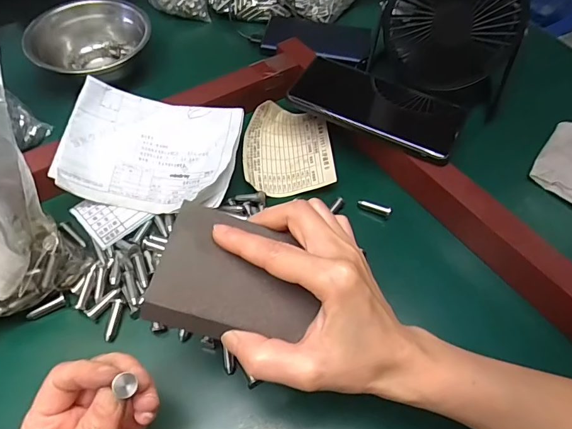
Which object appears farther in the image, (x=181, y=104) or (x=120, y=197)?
(x=181, y=104)

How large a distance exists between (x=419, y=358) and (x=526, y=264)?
5.43 inches

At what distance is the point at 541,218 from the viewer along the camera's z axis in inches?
16.39

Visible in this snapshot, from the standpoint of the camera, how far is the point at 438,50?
401 mm

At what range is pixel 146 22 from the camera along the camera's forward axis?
44.1 centimetres

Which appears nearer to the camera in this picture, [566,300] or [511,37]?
[566,300]

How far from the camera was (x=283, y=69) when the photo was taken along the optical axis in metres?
0.43

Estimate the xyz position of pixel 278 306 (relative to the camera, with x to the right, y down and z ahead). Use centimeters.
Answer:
(-0.5, 5.2, 22.9)

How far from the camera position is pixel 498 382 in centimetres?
23.0

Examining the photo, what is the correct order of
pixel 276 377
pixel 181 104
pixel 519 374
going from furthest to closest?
pixel 181 104 → pixel 519 374 → pixel 276 377

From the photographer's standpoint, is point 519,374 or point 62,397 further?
point 519,374

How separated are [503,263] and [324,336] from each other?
193mm

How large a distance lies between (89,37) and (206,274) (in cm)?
37.6

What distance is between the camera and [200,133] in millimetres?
374

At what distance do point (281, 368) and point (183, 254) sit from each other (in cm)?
8.1

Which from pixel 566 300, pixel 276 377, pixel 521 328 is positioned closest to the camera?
pixel 276 377

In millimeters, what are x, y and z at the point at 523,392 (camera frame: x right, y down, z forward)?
(134, 100, 233)

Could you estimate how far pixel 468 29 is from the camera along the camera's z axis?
386 mm

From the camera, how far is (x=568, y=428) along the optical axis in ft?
0.76

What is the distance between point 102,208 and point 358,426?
0.854ft

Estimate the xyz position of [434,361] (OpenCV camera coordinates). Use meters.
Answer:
(0.083, 0.082, 0.229)

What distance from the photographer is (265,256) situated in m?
0.22

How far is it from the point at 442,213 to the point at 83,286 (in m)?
0.30
